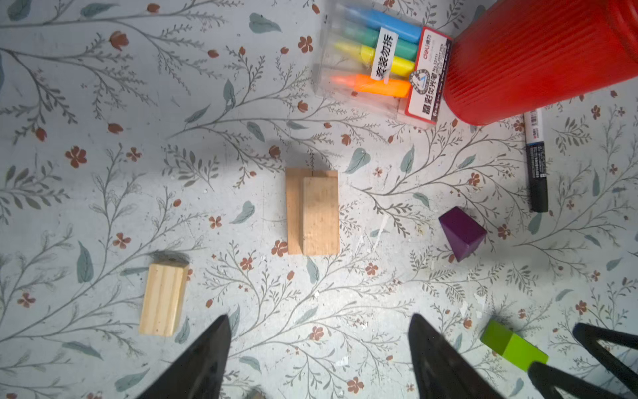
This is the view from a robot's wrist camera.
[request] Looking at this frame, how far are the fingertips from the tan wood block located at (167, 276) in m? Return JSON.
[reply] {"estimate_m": 0.177}
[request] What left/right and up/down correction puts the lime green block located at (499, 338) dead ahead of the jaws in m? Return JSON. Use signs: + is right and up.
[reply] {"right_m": 0.214, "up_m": -0.167}
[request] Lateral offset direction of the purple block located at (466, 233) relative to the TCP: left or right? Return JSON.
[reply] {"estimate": "right"}
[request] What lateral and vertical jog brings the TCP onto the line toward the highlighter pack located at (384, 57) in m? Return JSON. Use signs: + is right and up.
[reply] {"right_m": 0.070, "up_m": 0.106}
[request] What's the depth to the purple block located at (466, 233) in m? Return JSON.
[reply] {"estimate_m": 0.248}
